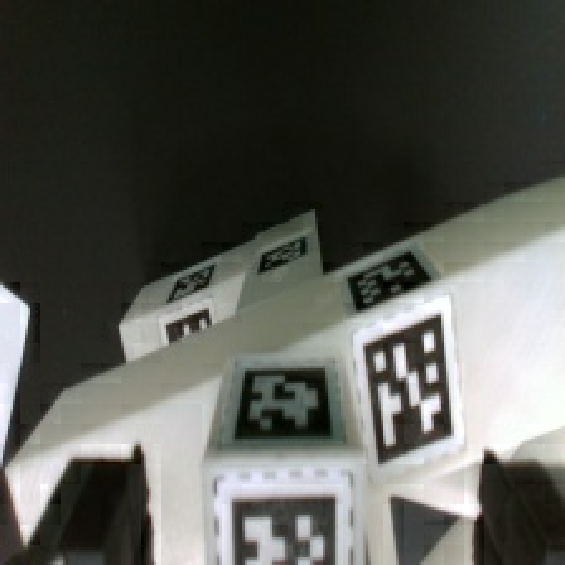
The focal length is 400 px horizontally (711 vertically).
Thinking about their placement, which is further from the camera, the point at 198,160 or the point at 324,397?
the point at 198,160

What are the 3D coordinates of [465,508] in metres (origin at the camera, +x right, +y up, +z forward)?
(0.054, -0.039, 0.120)

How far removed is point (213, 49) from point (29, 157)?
0.327ft

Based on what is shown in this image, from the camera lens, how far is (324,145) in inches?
7.80

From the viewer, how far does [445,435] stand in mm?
110

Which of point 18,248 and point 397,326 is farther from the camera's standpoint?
point 18,248

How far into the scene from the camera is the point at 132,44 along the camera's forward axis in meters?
0.193

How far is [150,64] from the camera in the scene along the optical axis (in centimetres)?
19.4

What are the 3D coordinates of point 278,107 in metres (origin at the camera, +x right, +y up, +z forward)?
(-0.004, 0.047, 0.196)

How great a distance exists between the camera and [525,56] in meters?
0.190

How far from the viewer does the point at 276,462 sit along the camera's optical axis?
0.246 ft

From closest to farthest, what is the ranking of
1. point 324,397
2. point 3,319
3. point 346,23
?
point 324,397 < point 346,23 < point 3,319

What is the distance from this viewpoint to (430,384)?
0.108 metres

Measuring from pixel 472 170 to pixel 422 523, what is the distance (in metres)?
0.112

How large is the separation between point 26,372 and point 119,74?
0.108 metres

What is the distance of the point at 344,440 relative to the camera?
78 millimetres

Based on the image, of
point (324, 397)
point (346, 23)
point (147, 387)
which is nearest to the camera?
point (324, 397)

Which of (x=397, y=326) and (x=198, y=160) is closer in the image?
(x=397, y=326)

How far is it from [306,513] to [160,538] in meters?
0.055

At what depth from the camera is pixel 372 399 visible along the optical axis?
10.8 cm

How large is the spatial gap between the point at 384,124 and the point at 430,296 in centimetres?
10.3

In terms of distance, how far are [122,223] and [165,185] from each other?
0.084 feet

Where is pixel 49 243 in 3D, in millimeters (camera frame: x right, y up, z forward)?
(-124, 10, 209)
